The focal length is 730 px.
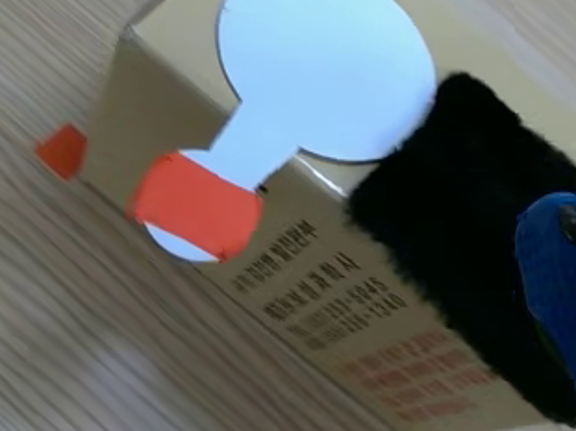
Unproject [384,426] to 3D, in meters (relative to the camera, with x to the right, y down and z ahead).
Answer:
(0.039, 0.086, 0.296)

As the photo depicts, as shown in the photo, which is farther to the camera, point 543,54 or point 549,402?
point 543,54

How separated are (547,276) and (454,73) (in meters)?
0.14

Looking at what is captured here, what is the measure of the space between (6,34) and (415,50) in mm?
175

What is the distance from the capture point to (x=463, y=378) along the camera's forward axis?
23.0cm

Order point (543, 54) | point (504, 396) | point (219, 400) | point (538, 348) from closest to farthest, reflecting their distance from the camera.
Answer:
point (538, 348) < point (504, 396) < point (219, 400) < point (543, 54)

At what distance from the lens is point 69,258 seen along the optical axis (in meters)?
0.28

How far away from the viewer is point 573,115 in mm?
250

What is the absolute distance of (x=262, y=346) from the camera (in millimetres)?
290

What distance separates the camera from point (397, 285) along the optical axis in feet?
0.70

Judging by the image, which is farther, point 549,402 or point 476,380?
point 476,380

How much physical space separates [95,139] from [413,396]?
0.14 meters

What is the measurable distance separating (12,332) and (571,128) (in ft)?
0.68

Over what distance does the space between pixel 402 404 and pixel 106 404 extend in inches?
4.25

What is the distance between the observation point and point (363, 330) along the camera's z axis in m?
0.24

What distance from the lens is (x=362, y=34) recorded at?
22.7cm

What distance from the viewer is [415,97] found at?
0.734 ft

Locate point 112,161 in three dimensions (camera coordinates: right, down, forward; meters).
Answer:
(-0.062, -0.019, 0.257)

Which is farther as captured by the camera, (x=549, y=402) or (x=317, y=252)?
(x=317, y=252)

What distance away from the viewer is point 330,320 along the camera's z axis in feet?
0.83

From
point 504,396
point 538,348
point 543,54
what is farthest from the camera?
point 543,54

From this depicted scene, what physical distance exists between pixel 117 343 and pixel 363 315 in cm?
9.5

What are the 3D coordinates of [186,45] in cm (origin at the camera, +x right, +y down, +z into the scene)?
(-2.8, -4.8, 20.2)
